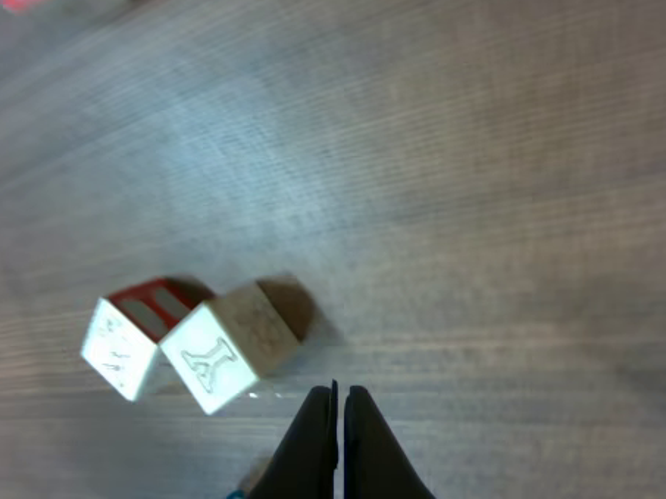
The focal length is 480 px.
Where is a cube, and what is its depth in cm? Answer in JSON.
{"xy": [228, 345], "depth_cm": 15.4}
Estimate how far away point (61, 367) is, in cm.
24.0
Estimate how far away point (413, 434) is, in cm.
16.6
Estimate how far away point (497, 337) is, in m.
0.148
